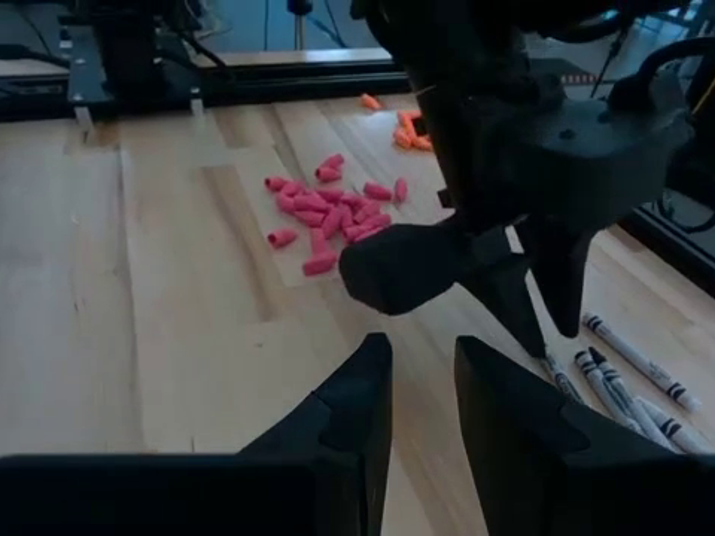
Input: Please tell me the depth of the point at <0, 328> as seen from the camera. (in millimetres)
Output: 284
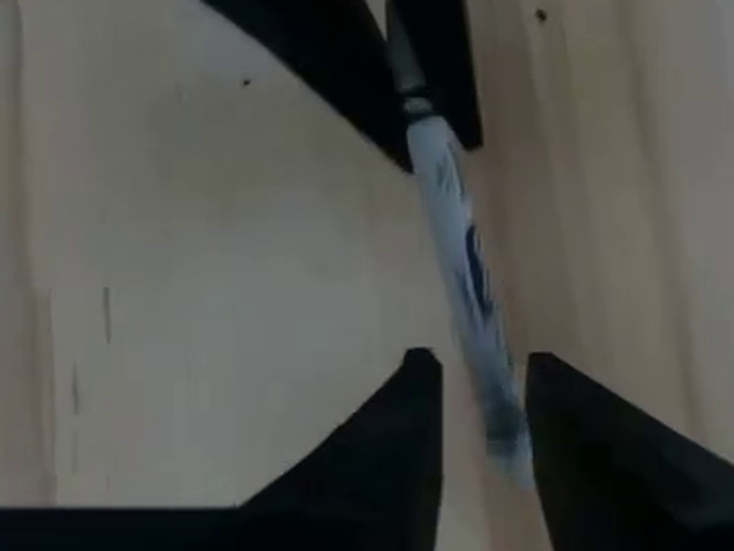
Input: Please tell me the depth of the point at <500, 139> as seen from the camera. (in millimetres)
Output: 153
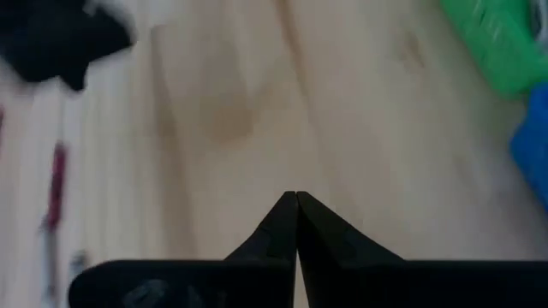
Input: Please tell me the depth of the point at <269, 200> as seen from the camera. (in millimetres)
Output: 208
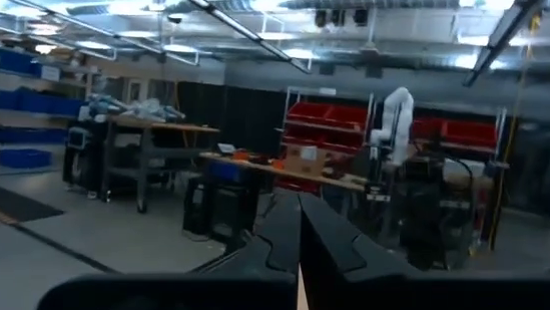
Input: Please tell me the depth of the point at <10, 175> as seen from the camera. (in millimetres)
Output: 4025
